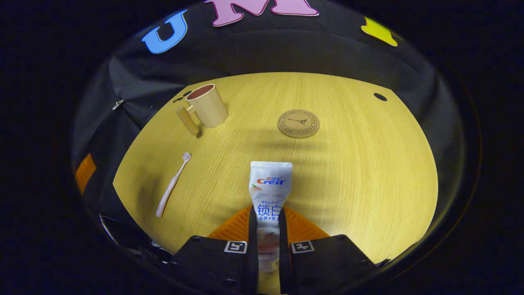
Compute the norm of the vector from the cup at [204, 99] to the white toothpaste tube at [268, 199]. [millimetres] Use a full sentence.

In the real scene, the cup at [204, 99] and the white toothpaste tube at [268, 199] are separated by 245 mm, point to point.

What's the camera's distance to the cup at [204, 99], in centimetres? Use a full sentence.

The camera is separated from the cup at [204, 99] by 23.7 cm.

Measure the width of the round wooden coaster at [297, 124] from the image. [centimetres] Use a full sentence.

The breadth of the round wooden coaster at [297, 124] is about 8.6 cm.

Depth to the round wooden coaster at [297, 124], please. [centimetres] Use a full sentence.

The depth of the round wooden coaster at [297, 124] is 25.5 cm.

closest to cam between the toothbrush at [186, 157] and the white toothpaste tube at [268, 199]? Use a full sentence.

Of the toothbrush at [186, 157] and the white toothpaste tube at [268, 199], the lower depth value goes to the white toothpaste tube.

